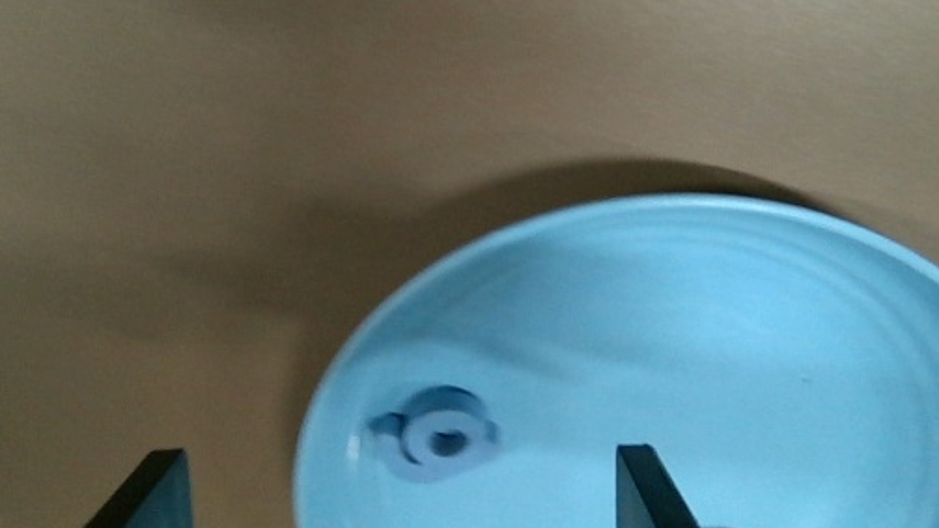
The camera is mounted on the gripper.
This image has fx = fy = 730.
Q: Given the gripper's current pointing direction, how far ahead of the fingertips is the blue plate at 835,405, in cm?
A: roughly 3.2 centimeters
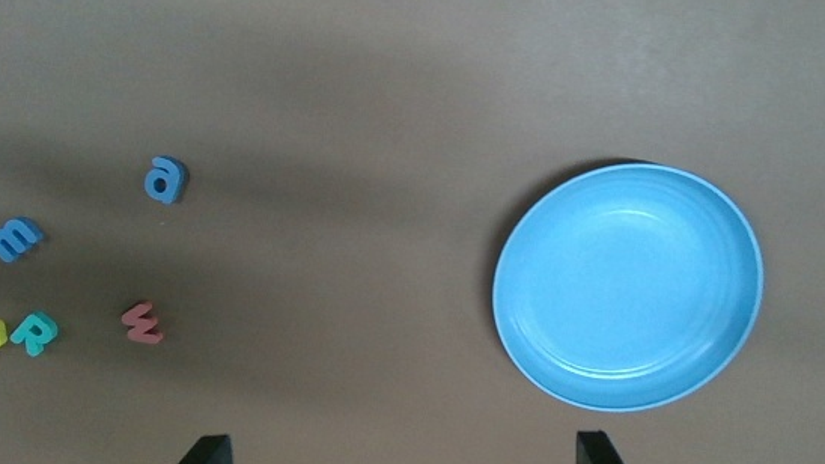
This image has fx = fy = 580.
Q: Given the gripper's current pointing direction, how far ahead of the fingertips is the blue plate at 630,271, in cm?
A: roughly 28.2 centimeters
